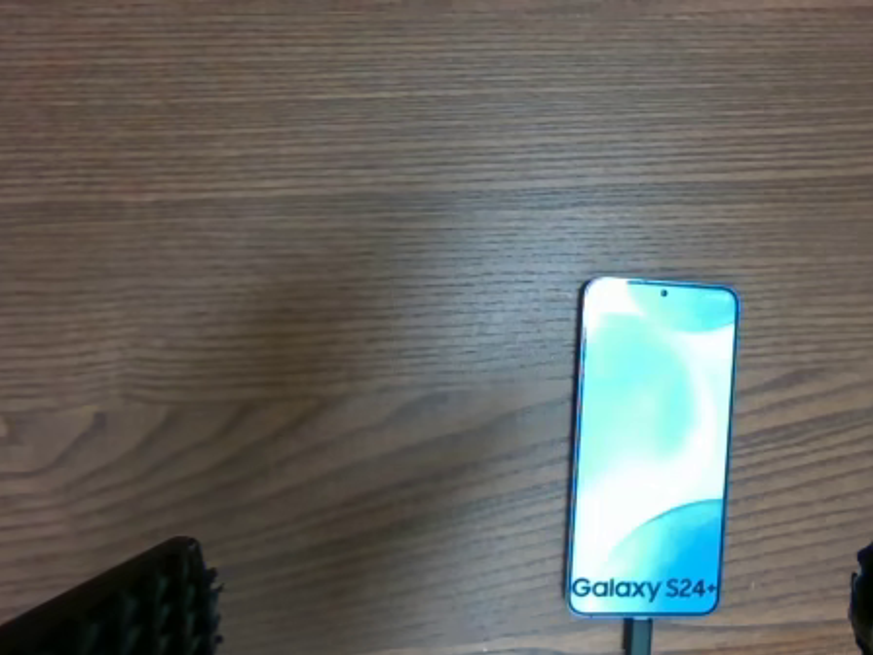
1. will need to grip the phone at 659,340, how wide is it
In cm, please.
7.4 cm, roughly.
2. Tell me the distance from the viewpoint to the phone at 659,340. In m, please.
Roughly 0.294 m from the viewpoint.
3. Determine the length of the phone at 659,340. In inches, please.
Around 6.2 in, longest side.
